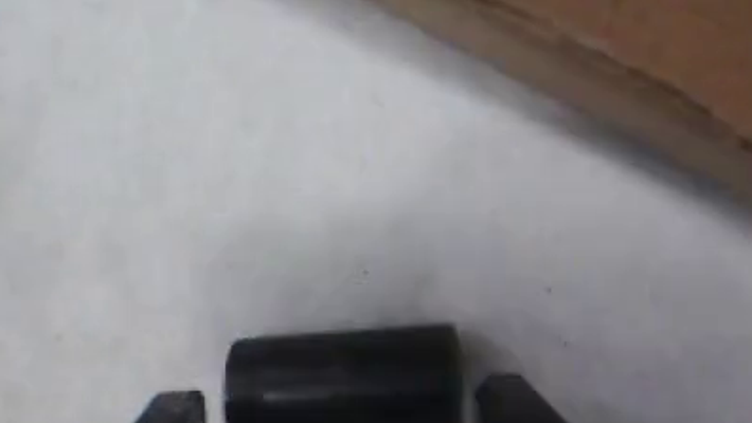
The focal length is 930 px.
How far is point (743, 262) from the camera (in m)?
0.131
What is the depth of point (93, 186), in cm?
13.8
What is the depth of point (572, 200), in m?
0.132
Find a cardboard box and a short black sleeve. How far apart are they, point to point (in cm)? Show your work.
Cardboard box: pixel (571, 2), depth ≈ 13.5 cm
Short black sleeve: pixel (343, 393), depth ≈ 12.6 cm
Difference in the image plane ≈ 6.4 cm
Depth difference = 13.5 − 12.6 = 0.9 cm
Straight-line distance = √(difference in the image plane² + depth difference²) = √(6.4² + 0.9²) = 6.5 cm
